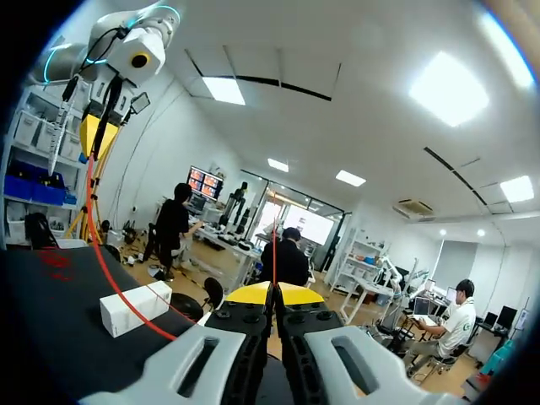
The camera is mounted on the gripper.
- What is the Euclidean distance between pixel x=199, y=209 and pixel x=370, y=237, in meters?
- About 4.217 meters.
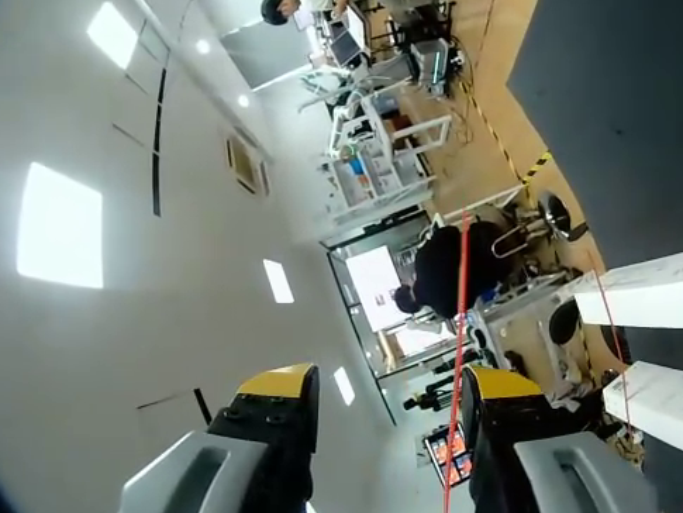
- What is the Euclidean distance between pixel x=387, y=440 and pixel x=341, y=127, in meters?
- About 5.391 meters.
